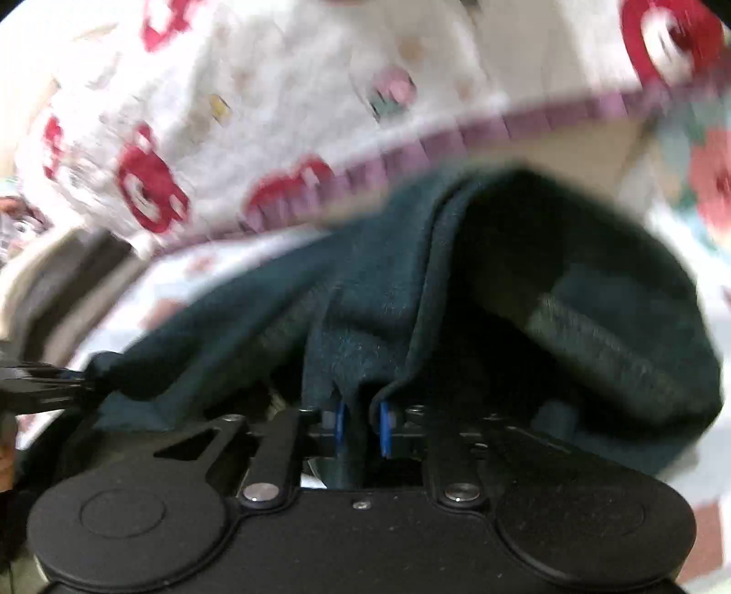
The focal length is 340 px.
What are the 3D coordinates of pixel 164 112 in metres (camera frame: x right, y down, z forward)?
(-0.356, -0.368, 0.459)

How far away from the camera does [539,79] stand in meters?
0.32

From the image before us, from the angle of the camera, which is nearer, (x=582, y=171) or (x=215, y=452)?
(x=215, y=452)

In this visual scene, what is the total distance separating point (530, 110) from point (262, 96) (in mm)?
387

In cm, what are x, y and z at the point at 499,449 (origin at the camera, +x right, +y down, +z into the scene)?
(3.2, 3.1, 7.0)

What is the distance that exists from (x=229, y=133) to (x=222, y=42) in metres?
0.16

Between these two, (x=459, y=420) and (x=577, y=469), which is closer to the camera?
(x=577, y=469)

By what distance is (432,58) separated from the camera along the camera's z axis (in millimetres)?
344

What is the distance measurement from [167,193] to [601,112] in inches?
30.37

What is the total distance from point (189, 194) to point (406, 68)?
0.46 m

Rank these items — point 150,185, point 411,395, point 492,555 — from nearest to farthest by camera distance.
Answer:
point 492,555, point 411,395, point 150,185

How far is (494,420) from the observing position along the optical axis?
86 mm

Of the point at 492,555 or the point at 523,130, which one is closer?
the point at 492,555

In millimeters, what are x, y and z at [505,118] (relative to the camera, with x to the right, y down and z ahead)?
(191, -262, 370)

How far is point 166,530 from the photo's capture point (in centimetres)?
4.1

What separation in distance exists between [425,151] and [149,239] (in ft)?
2.09

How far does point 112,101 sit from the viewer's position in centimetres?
46.6

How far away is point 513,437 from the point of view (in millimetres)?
75

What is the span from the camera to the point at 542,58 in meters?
0.29

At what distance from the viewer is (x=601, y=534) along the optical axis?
1.46 inches

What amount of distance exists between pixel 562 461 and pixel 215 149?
619 mm

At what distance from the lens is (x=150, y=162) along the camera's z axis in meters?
0.54

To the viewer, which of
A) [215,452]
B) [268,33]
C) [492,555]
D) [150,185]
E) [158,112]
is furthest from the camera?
[150,185]
